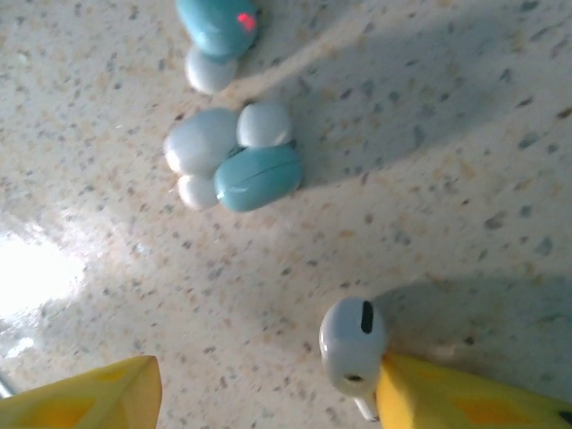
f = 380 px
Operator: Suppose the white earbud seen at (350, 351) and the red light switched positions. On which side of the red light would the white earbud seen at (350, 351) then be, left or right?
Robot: Left.
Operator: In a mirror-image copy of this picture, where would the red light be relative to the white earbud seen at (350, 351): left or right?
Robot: Right.
